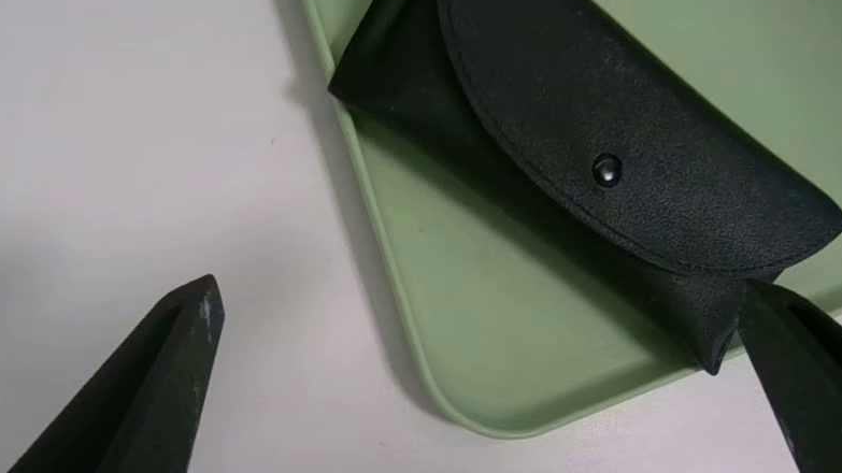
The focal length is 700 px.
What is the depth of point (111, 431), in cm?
8.8
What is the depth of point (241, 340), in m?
0.223
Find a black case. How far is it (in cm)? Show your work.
Position in the image: (493, 67)
Endpoints: (524, 218), (647, 51)
Apparent span = √((647 − 524)² + (218 − 51)²) = 207 px
Physical span ≈ 6.3 cm
Distance from the camera = focal length × physical span ÷ apparent span = 700 × 6.3 ÷ 207 = 21.3 cm
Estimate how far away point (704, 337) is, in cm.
23.1
